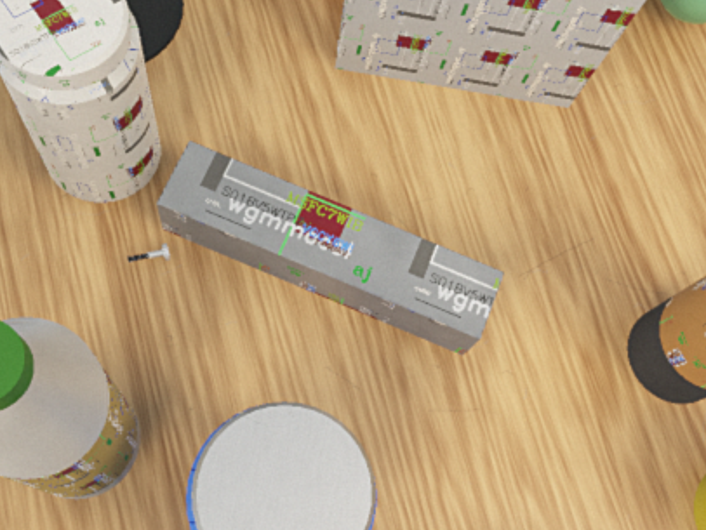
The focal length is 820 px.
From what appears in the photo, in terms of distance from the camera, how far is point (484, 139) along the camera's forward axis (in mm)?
525

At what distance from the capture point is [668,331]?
1.449 feet

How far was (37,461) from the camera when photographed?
0.300m

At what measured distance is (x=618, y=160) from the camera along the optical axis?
532mm
